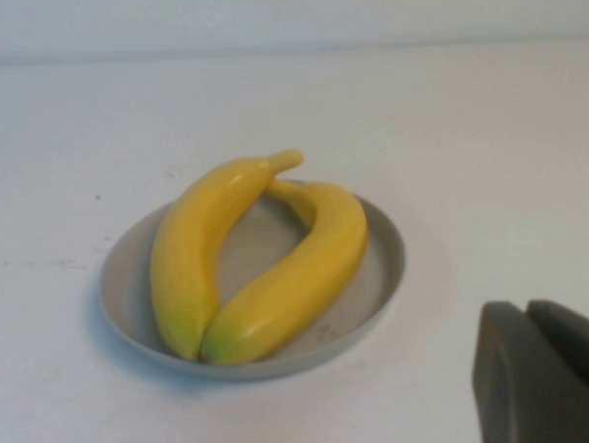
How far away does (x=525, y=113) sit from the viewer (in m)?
0.54

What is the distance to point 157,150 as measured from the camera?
54.3 cm

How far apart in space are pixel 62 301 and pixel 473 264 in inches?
10.42

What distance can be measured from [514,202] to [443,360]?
0.536 feet

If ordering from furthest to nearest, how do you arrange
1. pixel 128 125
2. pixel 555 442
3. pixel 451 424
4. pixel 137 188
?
1. pixel 128 125
2. pixel 137 188
3. pixel 451 424
4. pixel 555 442

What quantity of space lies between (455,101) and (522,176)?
0.14 meters

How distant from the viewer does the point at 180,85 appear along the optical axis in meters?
0.67

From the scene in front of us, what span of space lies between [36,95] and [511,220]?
1.740ft

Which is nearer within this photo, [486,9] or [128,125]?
[128,125]

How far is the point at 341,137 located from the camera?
0.54 m

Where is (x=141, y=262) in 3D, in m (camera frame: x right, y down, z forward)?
(-0.103, 0.028, 0.401)

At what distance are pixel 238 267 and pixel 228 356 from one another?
92 millimetres

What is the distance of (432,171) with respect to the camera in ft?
1.56

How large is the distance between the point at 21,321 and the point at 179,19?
437 millimetres

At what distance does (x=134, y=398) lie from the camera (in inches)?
12.42

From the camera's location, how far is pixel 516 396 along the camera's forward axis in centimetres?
8.2

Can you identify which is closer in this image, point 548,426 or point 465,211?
point 548,426

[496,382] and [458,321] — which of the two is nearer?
[496,382]

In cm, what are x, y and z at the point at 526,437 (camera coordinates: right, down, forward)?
(2.7, 2.5, 6.9)

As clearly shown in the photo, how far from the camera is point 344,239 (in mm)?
356

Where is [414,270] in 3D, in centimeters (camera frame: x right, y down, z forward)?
(7.7, 3.1, 37.9)

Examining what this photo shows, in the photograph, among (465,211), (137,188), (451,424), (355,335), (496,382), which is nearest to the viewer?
(496,382)

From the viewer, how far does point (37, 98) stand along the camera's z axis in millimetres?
667
